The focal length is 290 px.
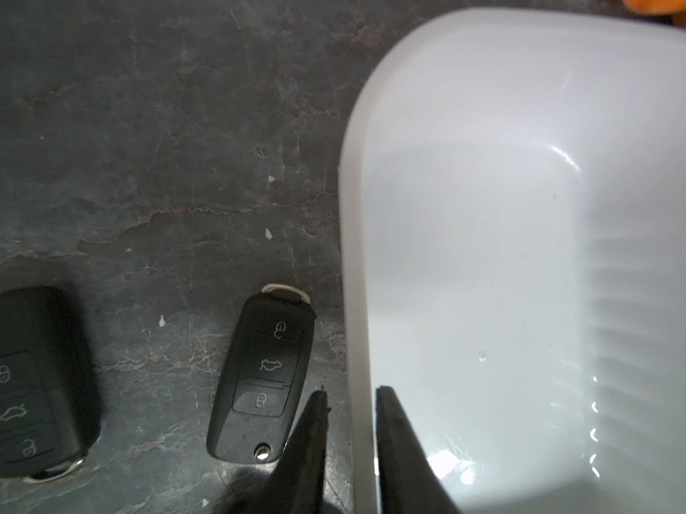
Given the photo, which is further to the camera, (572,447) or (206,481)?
(572,447)

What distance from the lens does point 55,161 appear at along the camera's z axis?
121 mm

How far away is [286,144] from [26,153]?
103 millimetres

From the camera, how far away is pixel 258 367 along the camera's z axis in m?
0.121

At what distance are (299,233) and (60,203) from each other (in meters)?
0.098

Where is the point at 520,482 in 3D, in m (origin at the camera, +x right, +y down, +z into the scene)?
(0.095, 0.112, 0.154)

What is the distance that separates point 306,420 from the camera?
0.261 ft

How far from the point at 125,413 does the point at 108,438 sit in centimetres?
1.1

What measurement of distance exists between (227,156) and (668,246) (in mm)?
207

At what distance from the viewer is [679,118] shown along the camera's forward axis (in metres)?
0.112

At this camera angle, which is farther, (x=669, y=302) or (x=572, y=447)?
(x=572, y=447)

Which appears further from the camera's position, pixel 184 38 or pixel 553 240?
pixel 553 240

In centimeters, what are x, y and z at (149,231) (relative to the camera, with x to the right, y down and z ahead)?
(-8.4, -1.1, 12.8)

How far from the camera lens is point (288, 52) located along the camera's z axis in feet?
0.438

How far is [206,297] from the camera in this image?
0.132 meters

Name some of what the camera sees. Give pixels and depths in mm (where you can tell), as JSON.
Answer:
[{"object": "buttoned key", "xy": [262, 378], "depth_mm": 122}, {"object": "box wall", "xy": [351, 222]}]

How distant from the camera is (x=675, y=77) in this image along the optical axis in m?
0.102

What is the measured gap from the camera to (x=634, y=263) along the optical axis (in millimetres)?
139
